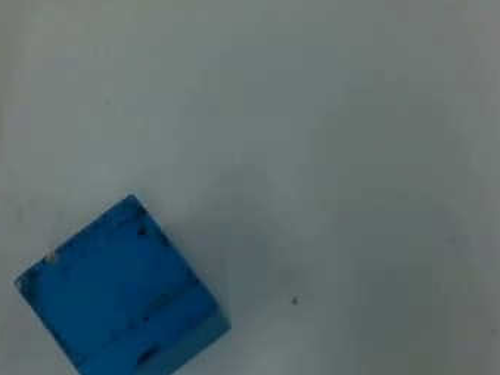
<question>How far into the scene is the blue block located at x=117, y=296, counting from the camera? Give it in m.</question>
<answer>roughly 0.290 meters</answer>
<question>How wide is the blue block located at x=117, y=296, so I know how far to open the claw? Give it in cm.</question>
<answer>roughly 4.8 centimeters</answer>
